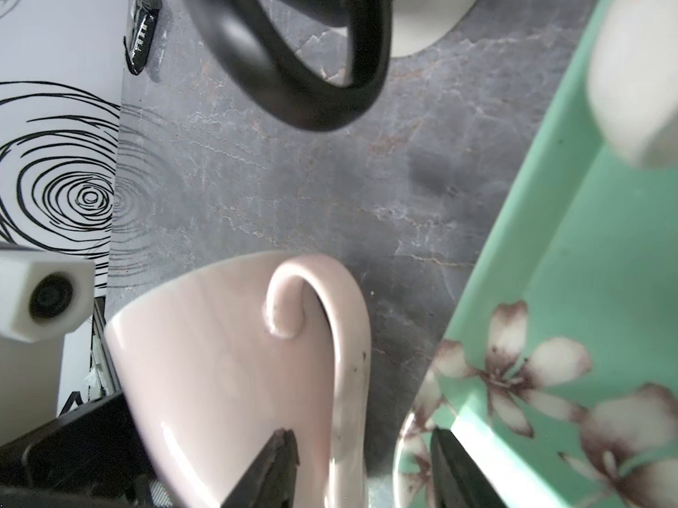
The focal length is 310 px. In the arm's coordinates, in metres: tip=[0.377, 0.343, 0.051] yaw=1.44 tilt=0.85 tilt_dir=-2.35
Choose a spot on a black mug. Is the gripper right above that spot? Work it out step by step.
Black mug: at (312, 104)
Going straight down, the gripper lands at: (393, 423)
Error right in the image ≈ 0.015 m (measured in the arm's xy plane; from this camera angle, the point appears left of the landing spot)
Error up in the image ≈ 0.081 m
Image right, in the arm's axes = (cos(yaw), sin(yaw)) = (cos(1.44), sin(1.44)) = (0.130, 0.991)
Image up, in the arm's axes = (-sin(yaw), cos(yaw)) = (-0.991, 0.130)
Move = error right × image right + error up × image up = 0.015 × (0.130, 0.991) + 0.081 × (-0.991, 0.130) = (-0.078, 0.025) m
Goal = tip + move = (0.377, 0.343) + (-0.078, 0.025) = (0.299, 0.368) m
Distance to move = √((-0.078)² + 0.025²) = 0.082 m
Lined up (within 0.02 m)? 0.082 ≥ 0.02, so no
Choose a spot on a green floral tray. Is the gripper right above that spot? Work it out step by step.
Green floral tray: at (619, 380)
Going straight down, the gripper lands at: (393, 423)
Error right in the image ≈ 0.061 m
Error up in the image ≈ 0.023 m
Image right, in the arm's axes = (cos(yaw), sin(yaw)) = (cos(1.44), sin(1.44)) = (0.130, 0.991)
Image up, in the arm's axes = (-sin(yaw), cos(yaw)) = (-0.991, 0.130)
Move = error right × image right + error up × image up = 0.061 × (0.130, 0.991) + 0.023 × (-0.991, 0.130) = (-0.015, 0.063) m
Goal = tip + move = (0.377, 0.343) + (-0.015, 0.063) = (0.362, 0.406) m
Distance to move = √((-0.015)² + 0.063²) = 0.065 m
Lined up (within 0.02 m)? 0.065 ≥ 0.02, so no
